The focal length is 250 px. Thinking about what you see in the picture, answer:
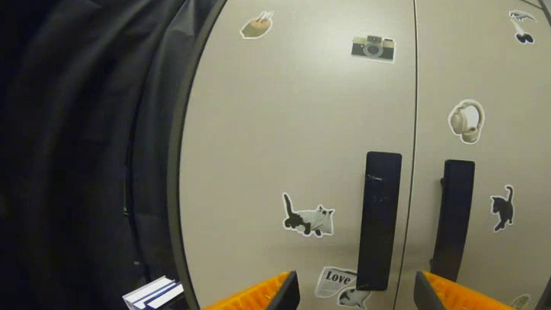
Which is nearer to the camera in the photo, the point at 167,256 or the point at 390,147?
the point at 390,147

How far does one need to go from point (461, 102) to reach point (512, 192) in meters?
0.119

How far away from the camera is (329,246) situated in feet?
0.669

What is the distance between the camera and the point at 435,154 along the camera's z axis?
0.181 m

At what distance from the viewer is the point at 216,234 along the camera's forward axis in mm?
237

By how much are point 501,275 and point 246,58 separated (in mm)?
384

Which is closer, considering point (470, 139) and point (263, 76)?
point (470, 139)

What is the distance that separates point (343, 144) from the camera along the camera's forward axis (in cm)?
20.6

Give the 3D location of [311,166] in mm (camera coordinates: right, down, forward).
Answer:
(32, 11, 213)

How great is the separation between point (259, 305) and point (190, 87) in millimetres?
241

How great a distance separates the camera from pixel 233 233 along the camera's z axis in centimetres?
23.1

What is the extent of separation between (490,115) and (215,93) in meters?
0.281

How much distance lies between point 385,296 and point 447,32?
324 millimetres

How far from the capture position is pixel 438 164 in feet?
0.588

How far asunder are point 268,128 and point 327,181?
7.7 centimetres

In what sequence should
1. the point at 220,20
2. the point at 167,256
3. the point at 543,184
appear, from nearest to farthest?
the point at 543,184 < the point at 220,20 < the point at 167,256

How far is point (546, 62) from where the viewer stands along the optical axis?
0.455ft

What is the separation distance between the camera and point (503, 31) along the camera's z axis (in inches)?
6.31

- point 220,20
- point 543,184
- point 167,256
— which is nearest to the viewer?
point 543,184

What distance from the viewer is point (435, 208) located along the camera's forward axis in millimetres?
177

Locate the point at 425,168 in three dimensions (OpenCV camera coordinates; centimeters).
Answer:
(12.9, 1.2, 18.3)

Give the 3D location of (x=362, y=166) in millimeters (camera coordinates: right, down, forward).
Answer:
(74, 11, 200)

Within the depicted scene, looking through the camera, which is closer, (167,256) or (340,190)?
(340,190)
